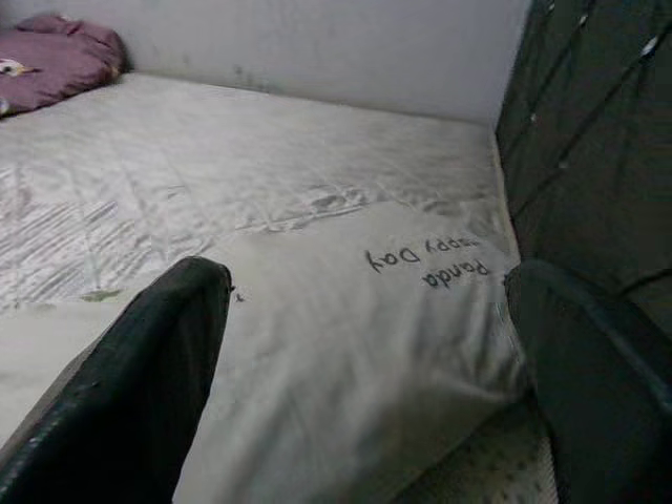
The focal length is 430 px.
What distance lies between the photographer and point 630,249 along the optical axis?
14.82 inches

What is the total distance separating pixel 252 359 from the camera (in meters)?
0.319

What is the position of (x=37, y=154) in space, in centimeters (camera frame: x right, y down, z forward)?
(-64.7, -20.2, 93.7)

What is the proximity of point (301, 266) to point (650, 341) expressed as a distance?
351 millimetres

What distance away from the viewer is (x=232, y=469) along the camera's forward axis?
26.9cm

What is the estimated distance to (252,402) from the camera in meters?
0.297

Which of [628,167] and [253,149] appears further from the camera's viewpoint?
[253,149]

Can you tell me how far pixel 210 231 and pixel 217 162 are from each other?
27.7 centimetres

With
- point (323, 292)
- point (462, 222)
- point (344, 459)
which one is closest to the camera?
point (344, 459)

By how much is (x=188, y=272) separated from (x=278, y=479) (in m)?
0.238

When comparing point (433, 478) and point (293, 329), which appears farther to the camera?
point (433, 478)

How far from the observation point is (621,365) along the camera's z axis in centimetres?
6.5

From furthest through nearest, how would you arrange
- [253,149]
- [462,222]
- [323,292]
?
[253,149] > [462,222] > [323,292]

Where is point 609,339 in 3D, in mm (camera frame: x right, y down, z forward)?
(43, 14, 67)

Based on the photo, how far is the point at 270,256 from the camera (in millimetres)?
424

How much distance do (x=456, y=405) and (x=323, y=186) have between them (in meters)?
0.609

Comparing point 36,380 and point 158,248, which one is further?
point 158,248

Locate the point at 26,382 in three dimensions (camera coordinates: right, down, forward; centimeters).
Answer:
(-21.9, 9.6, 30.7)

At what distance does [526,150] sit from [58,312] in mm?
781

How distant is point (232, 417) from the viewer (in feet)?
0.947

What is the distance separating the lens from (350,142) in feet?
3.588

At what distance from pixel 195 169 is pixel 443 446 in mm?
762

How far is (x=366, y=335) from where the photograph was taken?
1.155 feet
